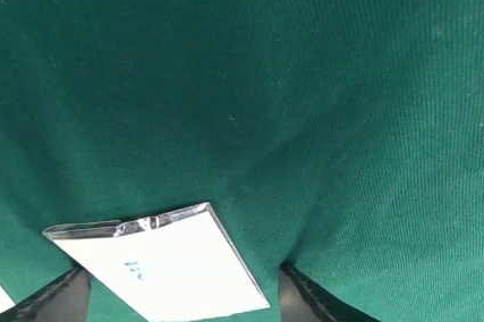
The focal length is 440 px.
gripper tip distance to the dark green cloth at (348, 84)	8.6 centimetres
